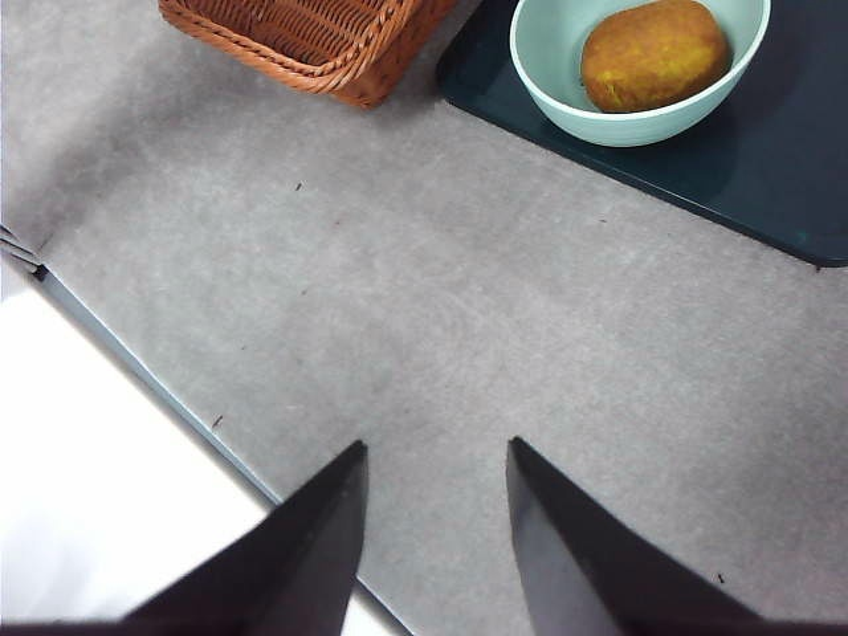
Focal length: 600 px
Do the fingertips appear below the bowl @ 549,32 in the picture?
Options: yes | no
yes
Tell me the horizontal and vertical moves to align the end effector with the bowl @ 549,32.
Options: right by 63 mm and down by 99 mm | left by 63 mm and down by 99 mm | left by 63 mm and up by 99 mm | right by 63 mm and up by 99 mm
right by 63 mm and up by 99 mm
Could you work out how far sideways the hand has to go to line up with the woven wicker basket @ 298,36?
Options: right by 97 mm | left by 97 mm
left by 97 mm
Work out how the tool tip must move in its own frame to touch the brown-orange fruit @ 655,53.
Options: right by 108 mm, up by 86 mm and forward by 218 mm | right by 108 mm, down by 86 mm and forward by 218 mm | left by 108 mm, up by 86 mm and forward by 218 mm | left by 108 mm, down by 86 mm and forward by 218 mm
right by 108 mm, up by 86 mm and forward by 218 mm
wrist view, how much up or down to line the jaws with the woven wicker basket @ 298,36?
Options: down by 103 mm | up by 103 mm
up by 103 mm
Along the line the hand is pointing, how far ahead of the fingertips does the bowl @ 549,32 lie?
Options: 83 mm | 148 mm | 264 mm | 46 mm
264 mm
